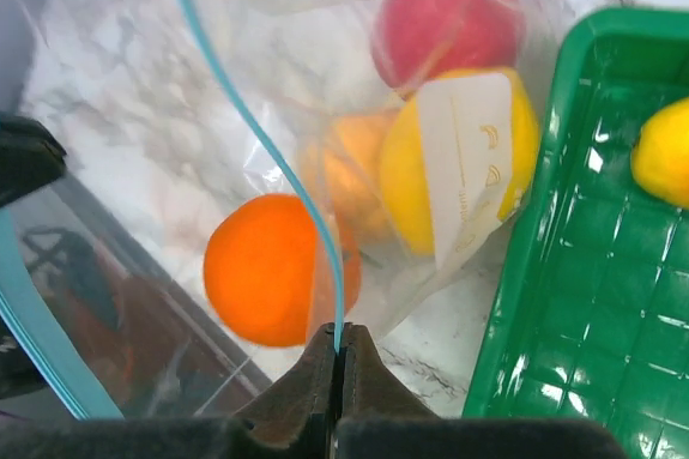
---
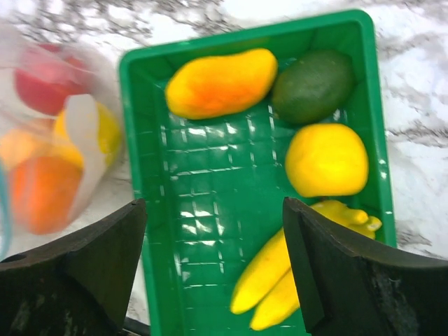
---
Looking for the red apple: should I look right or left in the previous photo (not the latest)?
right
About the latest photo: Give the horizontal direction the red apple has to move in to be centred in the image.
right
